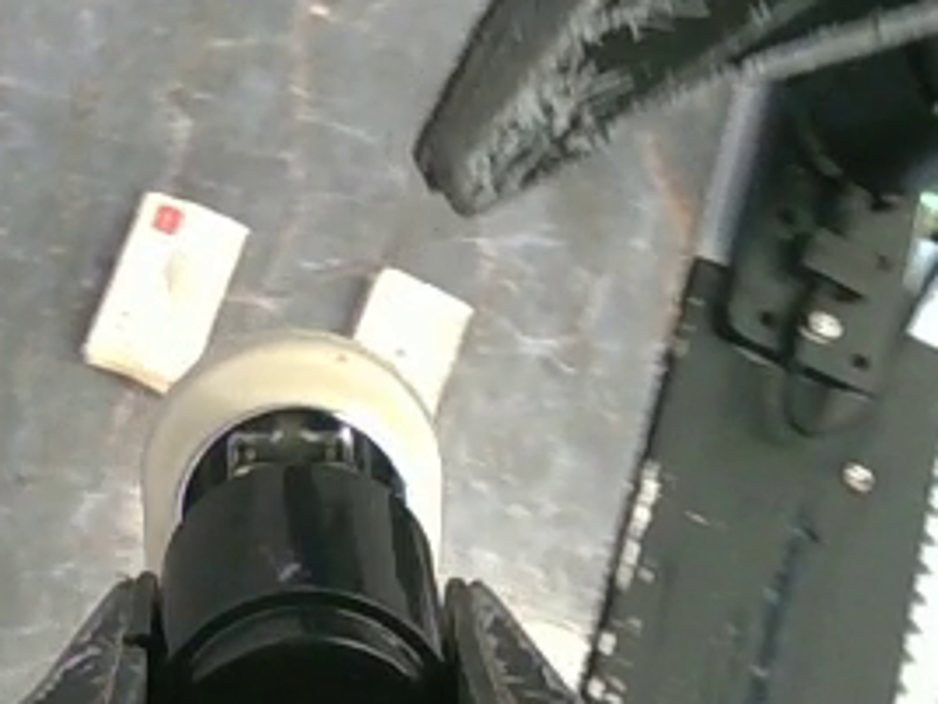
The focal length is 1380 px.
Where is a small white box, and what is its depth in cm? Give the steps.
Pixel: (183, 250)
Endpoints: (131, 380), (200, 208)
Size in the image = √((200 − 131)² + (380 − 208)²) = 185 px
Physical size ≈ 5.6 cm
Distance from the camera = focal length × physical size ÷ size in the image = 1380 × 5.6 ÷ 185 = 41.8 cm
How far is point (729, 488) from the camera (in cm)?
46.8
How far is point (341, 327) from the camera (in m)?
0.437
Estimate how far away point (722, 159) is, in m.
0.495
